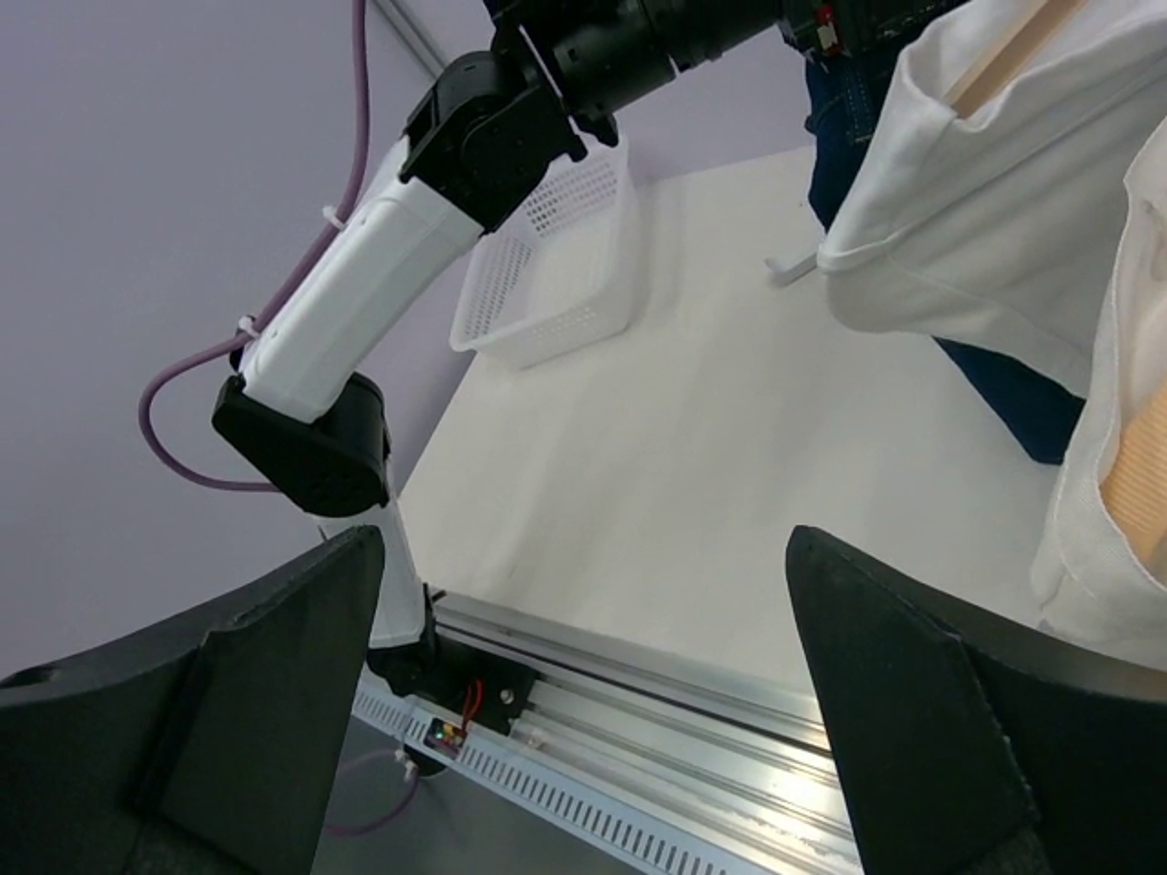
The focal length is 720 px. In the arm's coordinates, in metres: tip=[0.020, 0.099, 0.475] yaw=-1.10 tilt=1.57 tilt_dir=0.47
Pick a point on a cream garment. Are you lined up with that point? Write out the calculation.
Cream garment: at (925, 223)
Going straight down, the gripper lands at: (982, 867)
Gap right in the image ≈ 0.096 m (measured in the arm's xy plane; from this camera angle, the point appears left of the landing spot)
Gap up in the image ≈ 0.172 m
Image right, in the arm's axes = (cos(yaw), sin(yaw)) = (cos(-1.10), sin(-1.10)) = (0.454, -0.891)
Image up, in the arm's axes = (-sin(yaw), cos(yaw)) = (0.891, 0.454)
Move = gap right × image right + gap up × image up = 0.096 × (0.454, -0.891) + 0.172 × (0.891, 0.454) = (0.197, -0.007) m
New position = tip + move = (0.020, 0.099) + (0.197, -0.007) = (0.217, 0.092) m
Distance to move = √(0.197² + (-0.007)²) = 0.197 m
Lined up (within 0.02 m)? 0.197 ≥ 0.02, so no
